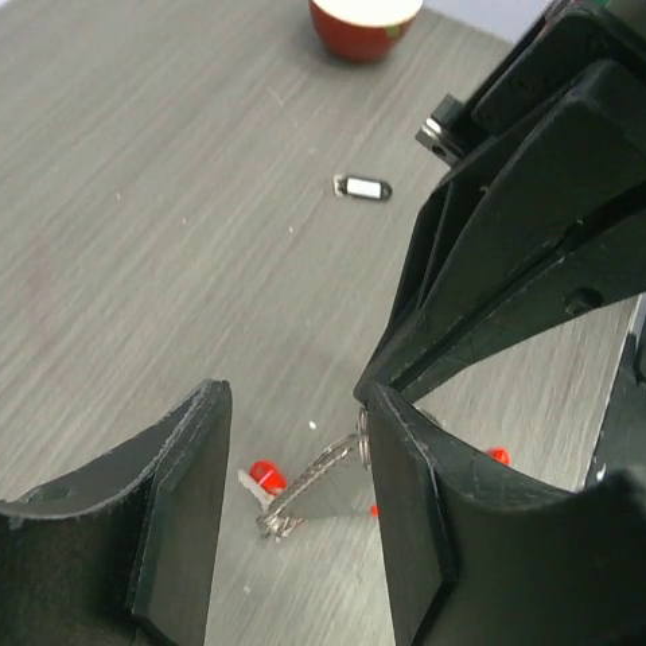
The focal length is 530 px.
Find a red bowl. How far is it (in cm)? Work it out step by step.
Position in the image: (360, 30)
Endpoints: (316, 31), (405, 31)
Size in pixels = 405 - 316 = 89 px
Actual size ≈ 8.8 cm
Depth = focal length × actual size / size in pixels = 530 × 8.8 / 89 = 52.4 cm
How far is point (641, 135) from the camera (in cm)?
9.6
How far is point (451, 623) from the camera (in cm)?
7.3
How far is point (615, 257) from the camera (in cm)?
11.9
